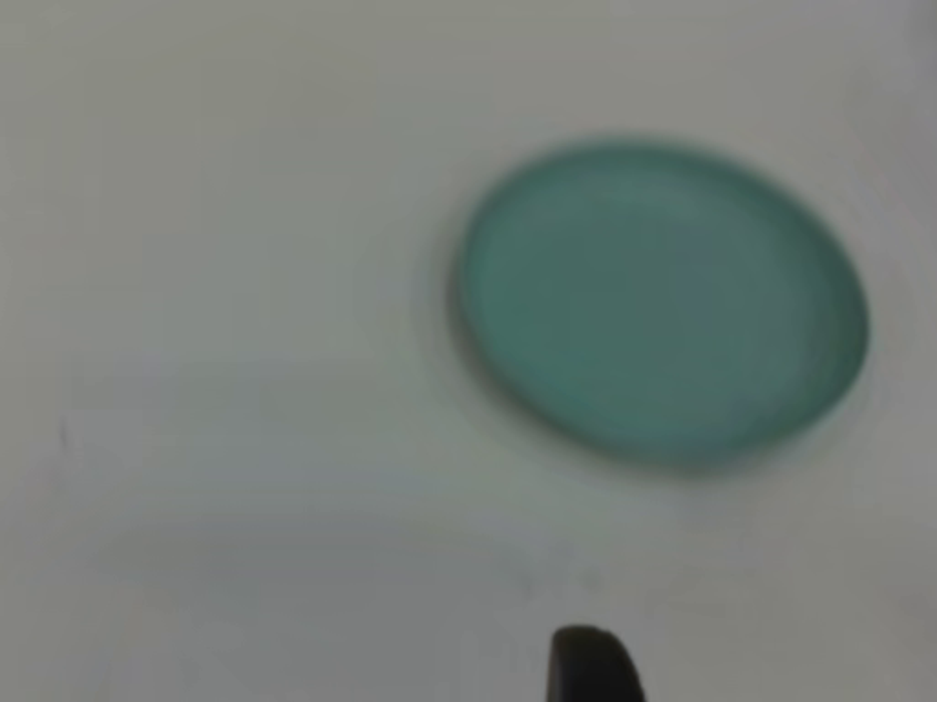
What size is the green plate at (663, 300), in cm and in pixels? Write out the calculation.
True size ≈ 19.4 cm
Edge pixels: (476, 212), (843, 396)
Size in the image = √((843 - 476)² + (396 - 212)²) = 411 px
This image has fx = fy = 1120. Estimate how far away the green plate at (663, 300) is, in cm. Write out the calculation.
Depth = focal length · true size / size in the image = 1120 · 19.4 / 411 = 52.9 cm
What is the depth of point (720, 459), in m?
0.511
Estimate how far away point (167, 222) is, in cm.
55.0
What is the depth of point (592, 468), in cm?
50.3
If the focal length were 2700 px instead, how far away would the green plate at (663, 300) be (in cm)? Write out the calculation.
Depth = focal length · true size / size in the image = 2700 · 19.4 / 411 = 127.4 cm
